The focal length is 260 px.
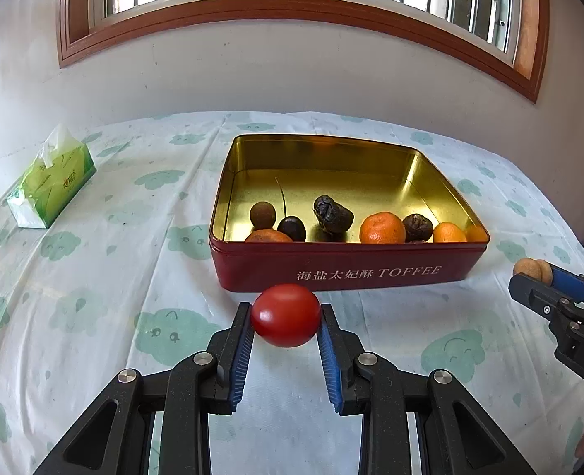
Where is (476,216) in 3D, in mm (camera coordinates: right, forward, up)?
(178, 199, 21)

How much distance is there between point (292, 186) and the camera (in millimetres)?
290

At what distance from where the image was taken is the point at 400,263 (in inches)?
6.91

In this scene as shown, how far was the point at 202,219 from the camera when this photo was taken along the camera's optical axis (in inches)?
9.49

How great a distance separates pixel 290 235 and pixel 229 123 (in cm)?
33.2

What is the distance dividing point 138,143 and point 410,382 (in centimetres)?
48.9

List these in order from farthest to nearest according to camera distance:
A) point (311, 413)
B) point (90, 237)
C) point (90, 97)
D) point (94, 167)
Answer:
1. point (90, 97)
2. point (94, 167)
3. point (90, 237)
4. point (311, 413)

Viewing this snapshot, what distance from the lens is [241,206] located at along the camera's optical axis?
0.258 metres

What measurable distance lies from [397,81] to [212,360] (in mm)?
704

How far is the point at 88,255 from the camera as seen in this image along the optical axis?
19.3 cm

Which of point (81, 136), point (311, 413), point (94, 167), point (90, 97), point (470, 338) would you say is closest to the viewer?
point (311, 413)

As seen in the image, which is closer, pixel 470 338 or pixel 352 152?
pixel 470 338

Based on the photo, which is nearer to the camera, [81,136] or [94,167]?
[94,167]

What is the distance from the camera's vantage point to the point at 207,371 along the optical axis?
2.75 inches

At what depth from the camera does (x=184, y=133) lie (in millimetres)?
399

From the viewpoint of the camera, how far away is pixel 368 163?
1.036 feet

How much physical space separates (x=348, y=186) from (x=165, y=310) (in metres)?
0.239

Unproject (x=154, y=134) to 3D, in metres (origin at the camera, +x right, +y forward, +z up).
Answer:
(-0.258, 0.401, 0.196)

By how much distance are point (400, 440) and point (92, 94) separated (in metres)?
0.916

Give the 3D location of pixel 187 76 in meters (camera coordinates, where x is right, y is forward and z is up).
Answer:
(-0.264, 0.519, 0.417)

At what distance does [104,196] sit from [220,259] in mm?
230

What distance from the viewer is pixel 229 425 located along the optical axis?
0.116m

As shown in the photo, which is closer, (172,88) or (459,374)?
(459,374)
